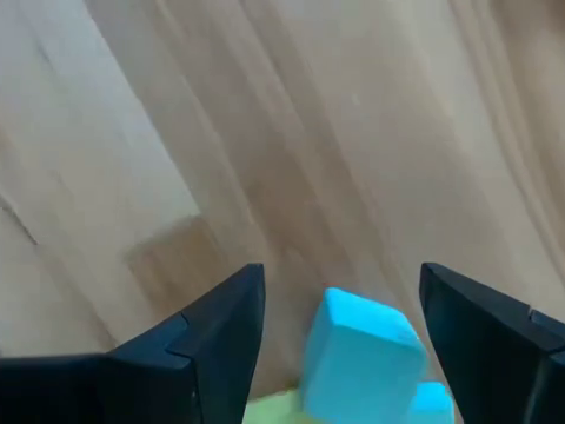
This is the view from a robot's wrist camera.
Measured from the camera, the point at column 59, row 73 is 13 centimetres away.
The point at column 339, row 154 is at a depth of 13 centimetres.
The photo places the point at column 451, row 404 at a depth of 12 centimetres.
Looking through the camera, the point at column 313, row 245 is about 13 centimetres away.
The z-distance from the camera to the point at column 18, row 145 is 13 centimetres.
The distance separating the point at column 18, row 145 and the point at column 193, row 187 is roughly 6 centimetres.
